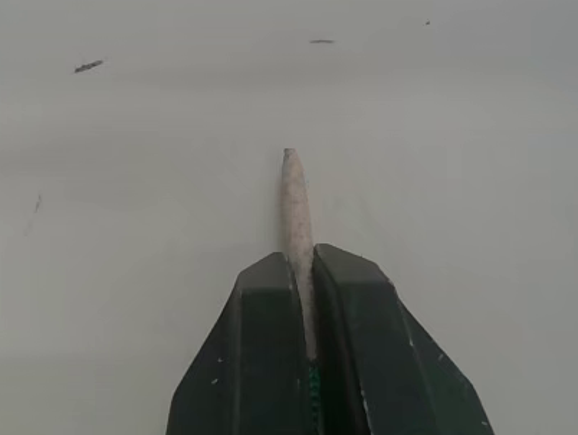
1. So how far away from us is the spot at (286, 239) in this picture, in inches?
Around 4.2 inches
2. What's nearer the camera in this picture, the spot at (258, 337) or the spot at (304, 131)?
The spot at (258, 337)
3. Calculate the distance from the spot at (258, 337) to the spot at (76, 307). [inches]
Around 1.9 inches
